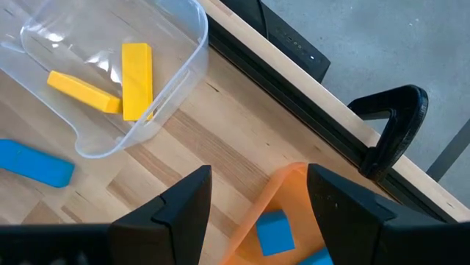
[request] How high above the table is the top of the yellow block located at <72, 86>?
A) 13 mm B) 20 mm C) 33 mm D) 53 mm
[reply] C) 33 mm
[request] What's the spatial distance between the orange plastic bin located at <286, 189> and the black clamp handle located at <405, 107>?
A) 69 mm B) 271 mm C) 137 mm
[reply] C) 137 mm
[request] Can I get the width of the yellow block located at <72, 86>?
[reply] 17 mm
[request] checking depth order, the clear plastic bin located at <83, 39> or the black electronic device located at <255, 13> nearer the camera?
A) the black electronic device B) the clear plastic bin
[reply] B) the clear plastic bin
